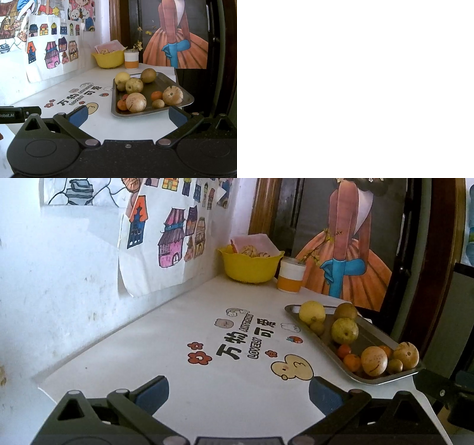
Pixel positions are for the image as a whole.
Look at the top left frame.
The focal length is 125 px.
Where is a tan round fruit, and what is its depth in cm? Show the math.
Pixel: (136, 102)
Opposite edges: (125, 104), (146, 100)
Size in pixels = sqrt((146 - 125)^2 + (104 - 100)^2) = 21 px
Real size ≈ 4.6 cm
Distance from the camera = focal length * real size / size in pixels = 125 * 4.6 / 21 = 27.4 cm
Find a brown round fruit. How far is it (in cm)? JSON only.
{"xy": [148, 75], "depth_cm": 43.3}
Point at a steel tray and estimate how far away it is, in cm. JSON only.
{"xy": [188, 98], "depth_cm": 28.1}
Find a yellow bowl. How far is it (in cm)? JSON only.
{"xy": [109, 60], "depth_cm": 67.6}
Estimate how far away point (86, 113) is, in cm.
11.8
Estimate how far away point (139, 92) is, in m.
0.359
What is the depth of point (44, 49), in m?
0.403
